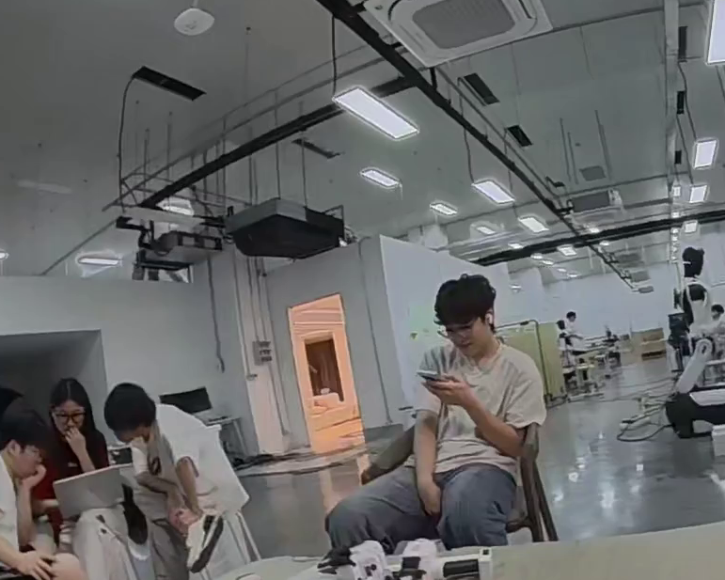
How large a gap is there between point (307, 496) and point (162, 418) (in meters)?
3.250

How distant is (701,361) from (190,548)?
372.9 cm

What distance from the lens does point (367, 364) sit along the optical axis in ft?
25.692

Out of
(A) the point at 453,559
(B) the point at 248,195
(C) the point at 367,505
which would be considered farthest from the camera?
(B) the point at 248,195

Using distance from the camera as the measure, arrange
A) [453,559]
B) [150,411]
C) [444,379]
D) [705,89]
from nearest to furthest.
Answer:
[453,559], [444,379], [150,411], [705,89]

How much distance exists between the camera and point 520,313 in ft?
25.593

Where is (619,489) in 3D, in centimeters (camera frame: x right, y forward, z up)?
(154.7, 287.2, -124.1)

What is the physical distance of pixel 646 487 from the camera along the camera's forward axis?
2.709 meters

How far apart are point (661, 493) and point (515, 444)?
5.230 feet

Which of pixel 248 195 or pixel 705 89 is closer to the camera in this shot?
pixel 705 89

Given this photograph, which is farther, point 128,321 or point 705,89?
point 128,321

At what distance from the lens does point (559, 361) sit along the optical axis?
714.7 cm

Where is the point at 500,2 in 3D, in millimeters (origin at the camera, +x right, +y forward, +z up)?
(756, 3274, 1967)

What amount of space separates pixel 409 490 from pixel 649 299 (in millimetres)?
6681

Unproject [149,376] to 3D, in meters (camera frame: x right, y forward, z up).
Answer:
(-3.169, 7.577, -1.090)

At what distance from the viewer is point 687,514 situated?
6.844ft

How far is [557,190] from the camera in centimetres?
823.9

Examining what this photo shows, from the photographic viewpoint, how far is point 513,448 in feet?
5.481

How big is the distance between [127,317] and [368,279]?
3618 millimetres

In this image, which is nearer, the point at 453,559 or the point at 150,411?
the point at 453,559

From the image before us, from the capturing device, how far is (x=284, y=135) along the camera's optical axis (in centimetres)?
593.8

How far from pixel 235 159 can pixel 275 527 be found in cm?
403.5

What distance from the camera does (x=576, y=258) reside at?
7578 millimetres
